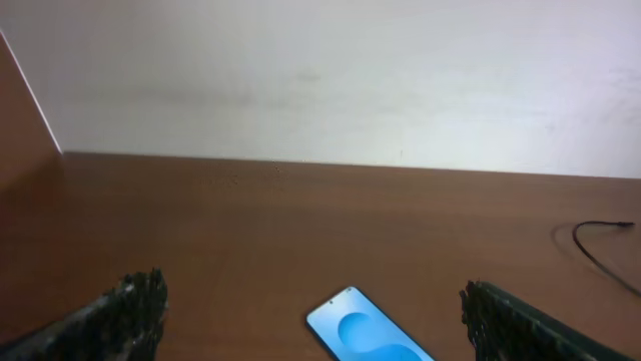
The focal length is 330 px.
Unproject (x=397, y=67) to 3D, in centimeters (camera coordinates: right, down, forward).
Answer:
(12.9, -19.4, 55.4)

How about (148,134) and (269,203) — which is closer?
(269,203)

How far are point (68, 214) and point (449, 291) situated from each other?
0.57 metres

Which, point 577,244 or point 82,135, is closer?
point 577,244

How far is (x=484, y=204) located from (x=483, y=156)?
124mm

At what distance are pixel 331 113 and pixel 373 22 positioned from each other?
16.8 cm

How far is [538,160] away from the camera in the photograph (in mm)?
634

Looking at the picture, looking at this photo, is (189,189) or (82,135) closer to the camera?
(189,189)

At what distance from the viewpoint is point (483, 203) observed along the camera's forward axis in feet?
1.84

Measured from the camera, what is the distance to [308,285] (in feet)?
1.31

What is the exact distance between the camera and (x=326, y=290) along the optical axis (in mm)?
393

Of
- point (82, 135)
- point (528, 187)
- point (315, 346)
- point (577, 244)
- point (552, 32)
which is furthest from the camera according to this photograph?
point (82, 135)

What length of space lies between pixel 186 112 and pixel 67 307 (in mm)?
372

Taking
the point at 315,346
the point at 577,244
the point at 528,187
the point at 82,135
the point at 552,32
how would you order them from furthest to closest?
the point at 82,135, the point at 528,187, the point at 552,32, the point at 577,244, the point at 315,346

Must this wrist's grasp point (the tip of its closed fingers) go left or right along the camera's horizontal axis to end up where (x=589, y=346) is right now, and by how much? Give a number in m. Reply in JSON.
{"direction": "right", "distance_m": 0.051}

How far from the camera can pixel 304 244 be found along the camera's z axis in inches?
18.13

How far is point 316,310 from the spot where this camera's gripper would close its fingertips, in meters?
0.29

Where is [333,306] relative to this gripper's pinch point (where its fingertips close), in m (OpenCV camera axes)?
(0.014, 0.109, 0.276)

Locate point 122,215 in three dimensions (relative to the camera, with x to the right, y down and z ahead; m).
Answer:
(-0.310, 0.053, 0.503)

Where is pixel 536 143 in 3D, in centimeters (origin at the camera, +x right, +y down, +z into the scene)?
(41.0, -7.1, 61.5)

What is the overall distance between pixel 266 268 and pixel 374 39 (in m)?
0.40

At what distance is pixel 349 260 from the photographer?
1.438ft

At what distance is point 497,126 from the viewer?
60.0 cm

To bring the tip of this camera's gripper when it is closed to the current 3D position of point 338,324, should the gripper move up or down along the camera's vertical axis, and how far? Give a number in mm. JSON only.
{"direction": "down", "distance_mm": 122}

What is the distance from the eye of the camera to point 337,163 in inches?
25.95

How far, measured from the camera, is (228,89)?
589mm

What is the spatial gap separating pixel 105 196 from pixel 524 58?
73.9cm
